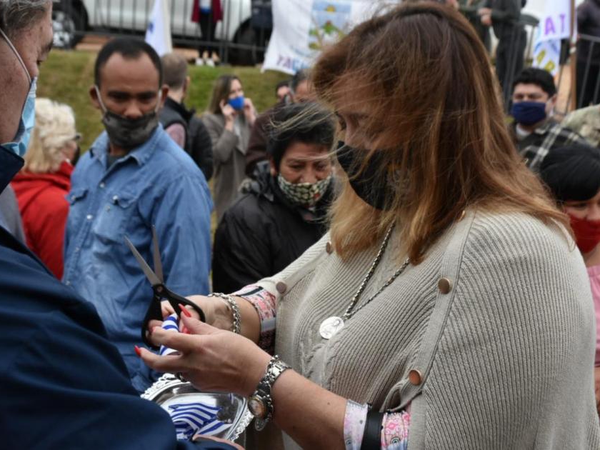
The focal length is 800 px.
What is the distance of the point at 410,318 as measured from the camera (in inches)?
69.9

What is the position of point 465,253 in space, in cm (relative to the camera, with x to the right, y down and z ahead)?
(35, 6, 172)

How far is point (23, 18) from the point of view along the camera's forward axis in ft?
4.77

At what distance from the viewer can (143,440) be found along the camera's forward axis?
1.18 m

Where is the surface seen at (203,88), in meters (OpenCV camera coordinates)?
(-1.30, -1.84, 10.76)

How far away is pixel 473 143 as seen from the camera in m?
1.85

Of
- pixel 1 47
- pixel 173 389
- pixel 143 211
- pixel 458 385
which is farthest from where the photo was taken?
pixel 143 211

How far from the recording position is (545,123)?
552cm

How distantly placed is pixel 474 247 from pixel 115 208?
198cm

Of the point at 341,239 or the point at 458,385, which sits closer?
the point at 458,385

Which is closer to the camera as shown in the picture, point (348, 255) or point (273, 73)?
point (348, 255)

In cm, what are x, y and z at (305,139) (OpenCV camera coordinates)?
(2, -40, 373)

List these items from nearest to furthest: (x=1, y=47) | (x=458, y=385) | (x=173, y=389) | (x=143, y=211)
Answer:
(x=1, y=47) < (x=458, y=385) < (x=173, y=389) < (x=143, y=211)

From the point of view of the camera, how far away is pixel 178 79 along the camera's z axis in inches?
247

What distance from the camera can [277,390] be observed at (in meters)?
1.75

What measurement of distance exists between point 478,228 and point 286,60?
6721 mm

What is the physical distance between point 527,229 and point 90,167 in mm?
2419

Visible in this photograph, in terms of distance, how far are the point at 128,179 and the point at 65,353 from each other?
231cm

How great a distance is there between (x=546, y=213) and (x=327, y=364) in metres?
0.61

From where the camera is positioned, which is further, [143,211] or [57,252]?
[57,252]

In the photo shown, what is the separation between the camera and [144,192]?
331 cm

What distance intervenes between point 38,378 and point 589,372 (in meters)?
1.24

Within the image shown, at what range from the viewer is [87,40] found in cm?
1286
